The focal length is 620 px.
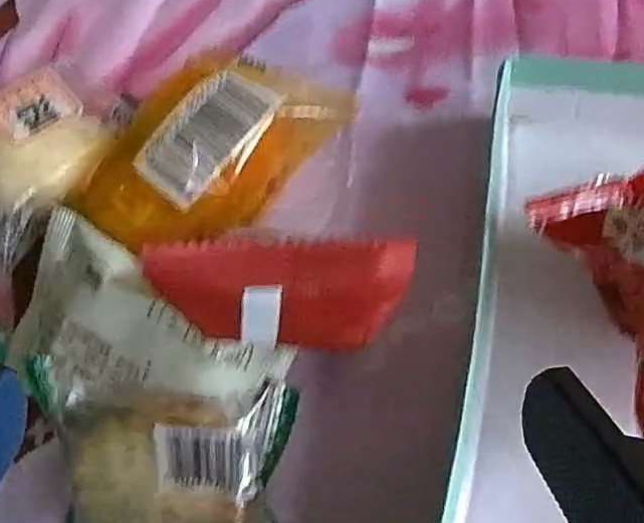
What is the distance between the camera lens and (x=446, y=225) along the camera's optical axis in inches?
8.11

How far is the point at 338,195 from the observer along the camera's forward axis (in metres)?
0.218

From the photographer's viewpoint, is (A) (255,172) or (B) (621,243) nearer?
(B) (621,243)

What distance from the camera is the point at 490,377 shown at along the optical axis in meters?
0.177

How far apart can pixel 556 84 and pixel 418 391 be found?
11.5cm

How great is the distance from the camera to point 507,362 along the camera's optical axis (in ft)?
0.586

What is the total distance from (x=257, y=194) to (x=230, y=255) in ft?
0.258

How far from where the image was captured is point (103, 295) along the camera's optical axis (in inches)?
6.65

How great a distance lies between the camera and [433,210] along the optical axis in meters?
0.210

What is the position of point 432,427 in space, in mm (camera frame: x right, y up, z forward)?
(33, -49, 175)

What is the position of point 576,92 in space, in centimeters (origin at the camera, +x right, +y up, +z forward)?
(9.1, 5.7, 20.1)

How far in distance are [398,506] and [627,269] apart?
0.089 meters

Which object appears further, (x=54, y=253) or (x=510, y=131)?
(x=510, y=131)

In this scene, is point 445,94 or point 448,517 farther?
point 445,94

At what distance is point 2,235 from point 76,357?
0.053 meters

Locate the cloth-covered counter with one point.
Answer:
(370, 100)

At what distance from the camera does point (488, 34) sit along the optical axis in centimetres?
24.3

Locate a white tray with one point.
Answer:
[479, 386]

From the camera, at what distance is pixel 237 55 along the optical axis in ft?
0.867
